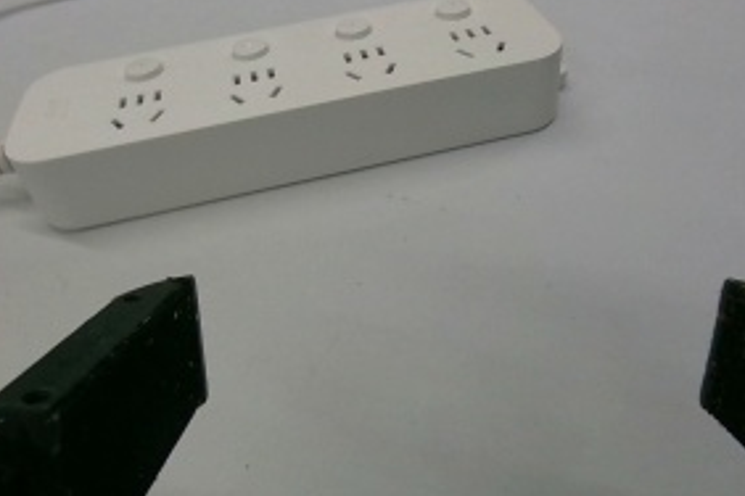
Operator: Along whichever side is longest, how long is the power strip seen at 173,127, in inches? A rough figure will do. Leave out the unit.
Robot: 8
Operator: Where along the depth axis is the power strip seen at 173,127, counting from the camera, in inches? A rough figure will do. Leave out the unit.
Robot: 8
